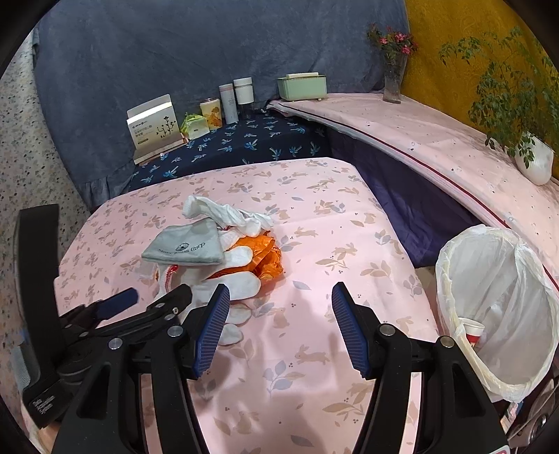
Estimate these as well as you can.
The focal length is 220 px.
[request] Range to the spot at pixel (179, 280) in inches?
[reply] 7.3 in.
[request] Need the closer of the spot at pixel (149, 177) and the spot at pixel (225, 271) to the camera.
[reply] The spot at pixel (225, 271).
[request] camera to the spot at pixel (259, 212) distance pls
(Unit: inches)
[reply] 12.7 in.
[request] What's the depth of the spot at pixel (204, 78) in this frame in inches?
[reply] 27.9 in.
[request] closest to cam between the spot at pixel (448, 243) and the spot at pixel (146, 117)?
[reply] The spot at pixel (448, 243).
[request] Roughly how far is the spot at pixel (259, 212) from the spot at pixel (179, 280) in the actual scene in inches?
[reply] 6.7 in.
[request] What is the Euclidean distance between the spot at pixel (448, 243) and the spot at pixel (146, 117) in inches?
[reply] 40.3 in.
